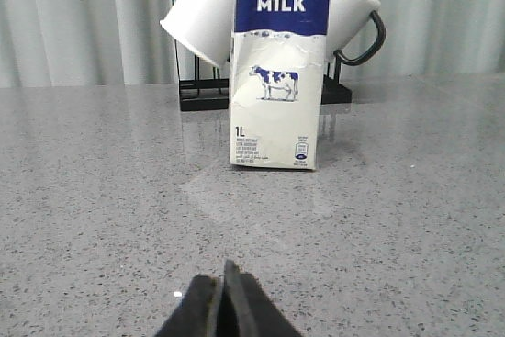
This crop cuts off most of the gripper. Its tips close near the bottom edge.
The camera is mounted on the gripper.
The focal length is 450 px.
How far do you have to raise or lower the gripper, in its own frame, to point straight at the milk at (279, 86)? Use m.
Shift 0.032 m up.
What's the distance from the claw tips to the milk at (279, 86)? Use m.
I'd put it at 0.272 m.
